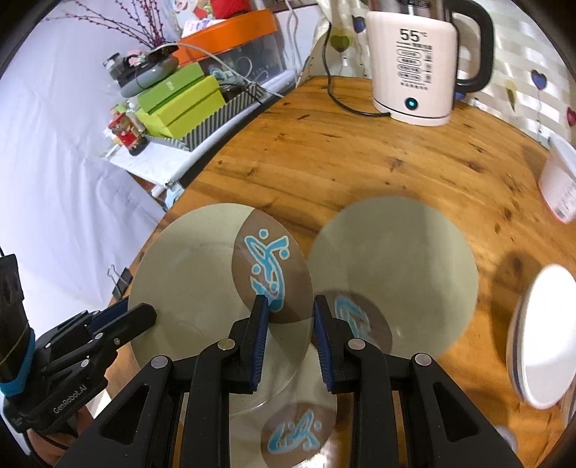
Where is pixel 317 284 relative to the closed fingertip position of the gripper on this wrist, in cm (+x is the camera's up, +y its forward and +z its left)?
(0.5, 4.4, -2.3)

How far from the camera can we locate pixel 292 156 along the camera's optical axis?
0.281 metres

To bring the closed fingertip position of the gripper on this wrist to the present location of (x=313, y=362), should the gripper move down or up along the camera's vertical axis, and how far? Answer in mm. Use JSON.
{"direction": "down", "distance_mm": 52}

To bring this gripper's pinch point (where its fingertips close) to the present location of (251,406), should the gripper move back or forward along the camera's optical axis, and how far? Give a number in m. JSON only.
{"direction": "back", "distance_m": 0.032}

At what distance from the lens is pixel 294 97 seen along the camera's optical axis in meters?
0.381

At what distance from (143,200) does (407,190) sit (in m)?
1.140

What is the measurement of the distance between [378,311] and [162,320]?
16.6cm

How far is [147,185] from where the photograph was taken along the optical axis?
0.856 m

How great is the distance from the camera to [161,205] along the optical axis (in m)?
1.045

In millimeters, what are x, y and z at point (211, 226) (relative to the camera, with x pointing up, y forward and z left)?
(13, 157, 56)

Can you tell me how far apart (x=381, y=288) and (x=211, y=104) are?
46.7cm

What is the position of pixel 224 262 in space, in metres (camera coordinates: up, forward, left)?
(-0.012, 0.149, 0.044)

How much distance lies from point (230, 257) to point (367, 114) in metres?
0.298

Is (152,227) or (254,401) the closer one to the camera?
(254,401)

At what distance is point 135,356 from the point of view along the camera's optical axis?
0.405ft

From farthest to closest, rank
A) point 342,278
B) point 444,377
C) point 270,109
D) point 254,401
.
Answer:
point 270,109, point 342,278, point 254,401, point 444,377

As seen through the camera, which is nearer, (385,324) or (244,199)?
(385,324)

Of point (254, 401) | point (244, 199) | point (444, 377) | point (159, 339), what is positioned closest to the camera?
point (444, 377)

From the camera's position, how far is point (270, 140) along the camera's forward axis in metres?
0.314

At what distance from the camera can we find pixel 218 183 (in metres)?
0.295

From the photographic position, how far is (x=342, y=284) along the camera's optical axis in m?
0.173

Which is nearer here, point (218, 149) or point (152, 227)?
point (218, 149)

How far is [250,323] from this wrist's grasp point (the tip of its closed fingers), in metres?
0.041

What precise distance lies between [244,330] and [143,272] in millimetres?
121

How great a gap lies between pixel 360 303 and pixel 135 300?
0.183 meters

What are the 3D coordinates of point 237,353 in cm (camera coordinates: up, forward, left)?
(-4.0, 7.4, 1.9)

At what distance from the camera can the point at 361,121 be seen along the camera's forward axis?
11.34 inches
